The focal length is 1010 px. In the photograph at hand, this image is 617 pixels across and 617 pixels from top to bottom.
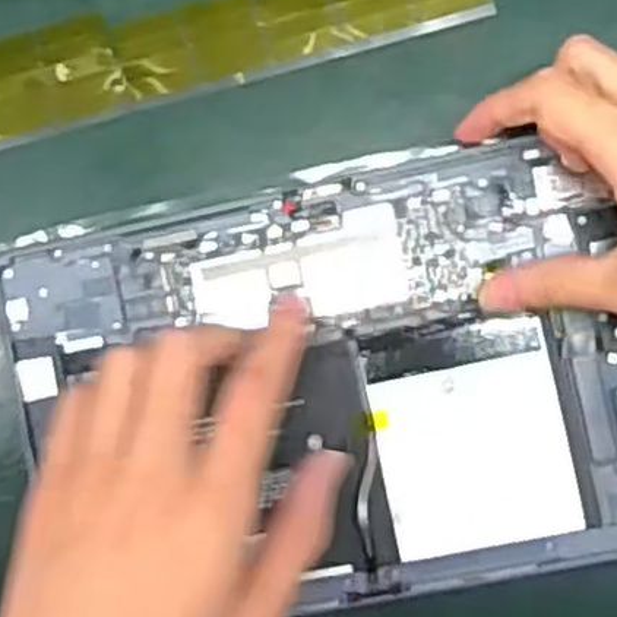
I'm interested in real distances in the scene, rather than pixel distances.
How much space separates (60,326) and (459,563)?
18.7 cm

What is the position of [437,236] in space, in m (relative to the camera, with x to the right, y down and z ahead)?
(0.052, -0.029, 0.406)

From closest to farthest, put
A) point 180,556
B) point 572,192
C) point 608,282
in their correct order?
point 180,556
point 608,282
point 572,192

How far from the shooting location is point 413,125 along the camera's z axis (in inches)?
16.99

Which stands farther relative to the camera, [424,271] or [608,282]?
[424,271]

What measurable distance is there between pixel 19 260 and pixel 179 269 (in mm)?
67

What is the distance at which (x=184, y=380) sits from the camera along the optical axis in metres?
0.322

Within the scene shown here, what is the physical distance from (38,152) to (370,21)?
15.4cm

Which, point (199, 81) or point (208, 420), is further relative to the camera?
point (199, 81)

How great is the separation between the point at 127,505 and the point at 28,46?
0.739 ft

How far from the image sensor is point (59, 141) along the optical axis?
435 mm

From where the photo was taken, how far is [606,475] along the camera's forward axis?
401mm

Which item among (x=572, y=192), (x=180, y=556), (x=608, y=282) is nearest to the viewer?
(x=180, y=556)

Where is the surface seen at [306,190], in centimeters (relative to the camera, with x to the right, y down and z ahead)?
(-0.1, -4.7, 40.7)

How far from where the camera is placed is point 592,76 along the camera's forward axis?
1.178 ft

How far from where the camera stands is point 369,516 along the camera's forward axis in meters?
0.405

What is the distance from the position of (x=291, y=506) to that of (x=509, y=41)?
0.713ft

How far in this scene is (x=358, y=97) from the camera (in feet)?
1.409

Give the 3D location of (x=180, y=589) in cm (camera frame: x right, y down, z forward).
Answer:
(-3.8, 8.3, 30.3)

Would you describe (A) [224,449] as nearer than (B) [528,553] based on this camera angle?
Yes

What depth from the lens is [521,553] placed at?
15.86 inches

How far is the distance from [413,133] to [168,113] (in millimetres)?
104

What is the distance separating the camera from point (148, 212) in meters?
0.414
